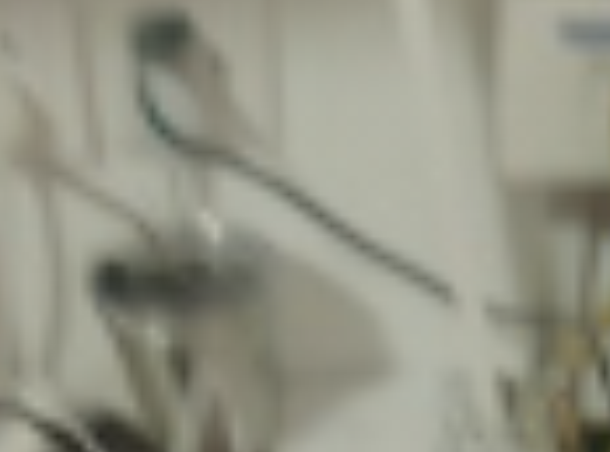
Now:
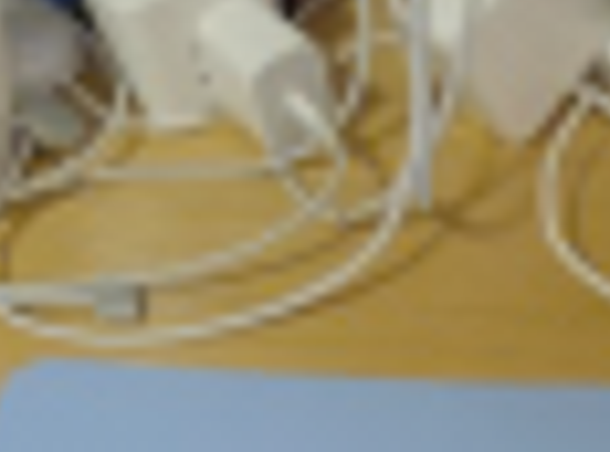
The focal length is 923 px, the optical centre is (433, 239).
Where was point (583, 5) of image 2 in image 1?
out of view
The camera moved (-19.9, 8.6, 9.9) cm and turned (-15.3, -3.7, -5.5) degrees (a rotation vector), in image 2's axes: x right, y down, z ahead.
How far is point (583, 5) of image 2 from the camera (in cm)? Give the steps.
Match in image 1: out of view, so can't triangulate
Depth by eye ~ 31.2 cm
